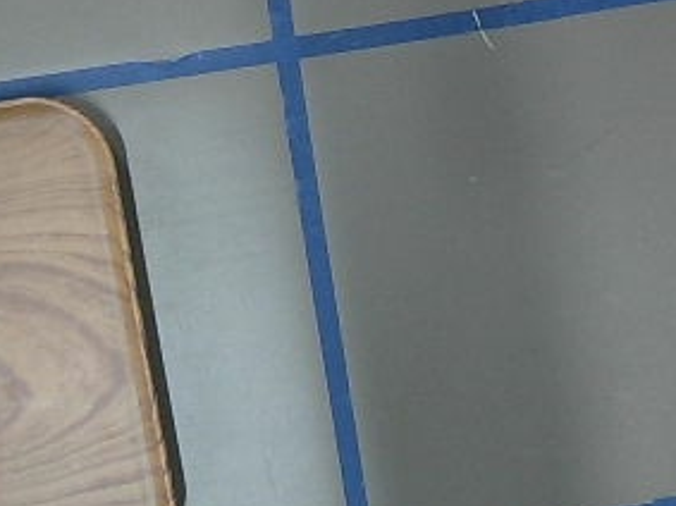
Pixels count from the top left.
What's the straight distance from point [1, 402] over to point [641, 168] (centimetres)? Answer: Roughly 30.8 centimetres
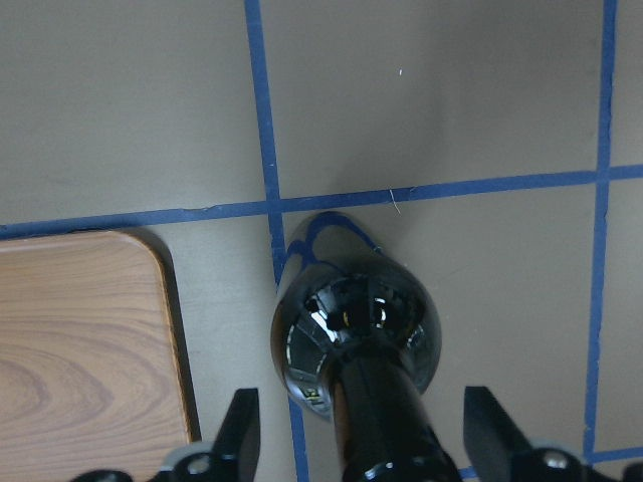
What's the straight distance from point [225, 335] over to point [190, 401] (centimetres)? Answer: Roughly 6.1 centimetres
